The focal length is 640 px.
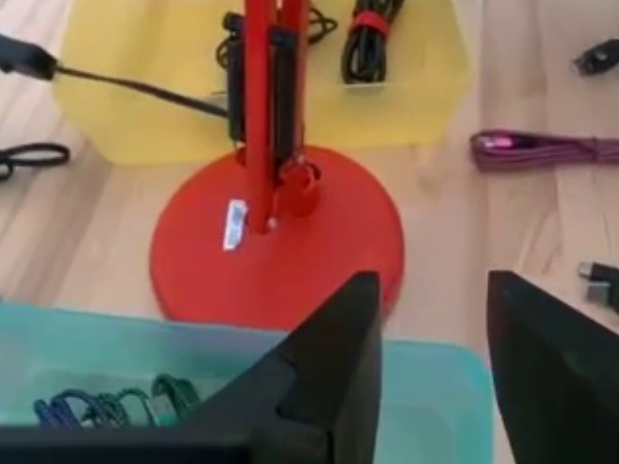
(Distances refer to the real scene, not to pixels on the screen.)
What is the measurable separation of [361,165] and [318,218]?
0.069 m

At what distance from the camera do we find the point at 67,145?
0.455 m

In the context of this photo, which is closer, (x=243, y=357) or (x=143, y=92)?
(x=243, y=357)

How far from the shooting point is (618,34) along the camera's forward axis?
485 mm

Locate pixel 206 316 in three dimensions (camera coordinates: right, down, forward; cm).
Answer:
(-5.4, 4.5, 35.4)

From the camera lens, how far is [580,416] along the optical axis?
0.068m

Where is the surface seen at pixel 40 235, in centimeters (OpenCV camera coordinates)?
(-16.7, 0.2, 41.8)

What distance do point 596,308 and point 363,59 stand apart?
237 millimetres

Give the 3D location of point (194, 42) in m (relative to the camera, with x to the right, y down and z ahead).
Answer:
(-0.088, -0.149, 0.501)

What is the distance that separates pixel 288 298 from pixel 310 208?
5.7cm

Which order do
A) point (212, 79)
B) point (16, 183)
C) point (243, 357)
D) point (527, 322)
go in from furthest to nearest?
point (212, 79), point (16, 183), point (243, 357), point (527, 322)

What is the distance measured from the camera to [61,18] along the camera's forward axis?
528 millimetres

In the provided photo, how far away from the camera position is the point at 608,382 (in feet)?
0.213

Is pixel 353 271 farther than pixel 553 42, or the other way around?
pixel 553 42

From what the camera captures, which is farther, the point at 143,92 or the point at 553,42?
the point at 553,42

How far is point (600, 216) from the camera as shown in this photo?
39.6 cm

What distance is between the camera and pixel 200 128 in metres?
0.418

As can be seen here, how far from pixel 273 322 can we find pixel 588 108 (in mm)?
281

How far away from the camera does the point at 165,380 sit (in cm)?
33.5

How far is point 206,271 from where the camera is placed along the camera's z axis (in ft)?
1.207

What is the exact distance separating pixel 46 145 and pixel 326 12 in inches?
9.19

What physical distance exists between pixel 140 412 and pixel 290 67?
19.2cm

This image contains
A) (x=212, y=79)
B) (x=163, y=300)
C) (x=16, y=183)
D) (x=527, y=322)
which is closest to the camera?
(x=527, y=322)
